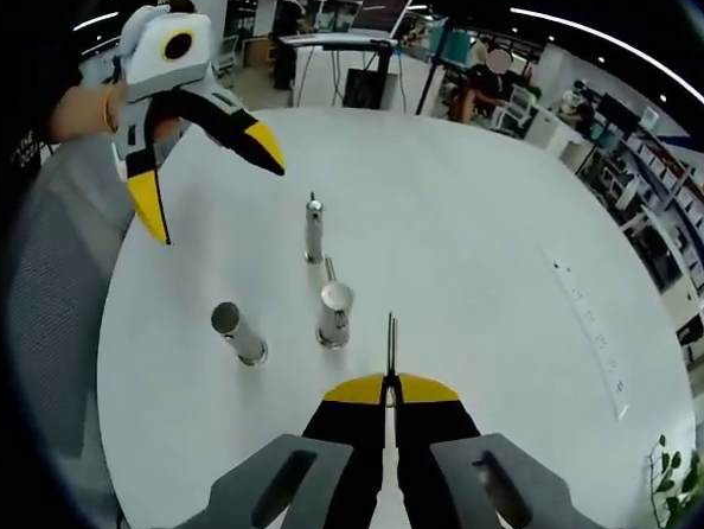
Which is farther from the spot the photo was taken from, pixel column 306, row 329 or pixel column 427, row 160?
Answer:
Pixel column 427, row 160.
For this image, determine the depth of pixel column 274, row 91. I need it in millimeters.
Answer:
2607 millimeters.
I need the actual distance from pixel column 455, row 90 to pixel column 274, row 91, not the on-screen one. I need it in millimeters.
Answer:
2250 millimeters.
